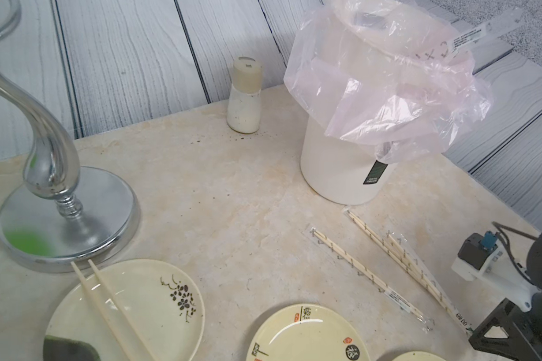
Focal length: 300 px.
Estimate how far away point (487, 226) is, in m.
0.574
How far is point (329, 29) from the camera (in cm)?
34.9
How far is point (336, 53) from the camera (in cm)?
34.3
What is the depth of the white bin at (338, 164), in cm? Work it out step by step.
True size: about 14.4 cm
Opposite edges: (301, 150), (381, 187)
Apparent size = sqrt((381 - 301)^2 + (187 - 150)^2) = 88 px
Depth = focal length * true size / apparent size = 300 * 14.4 / 88 = 49.1 cm
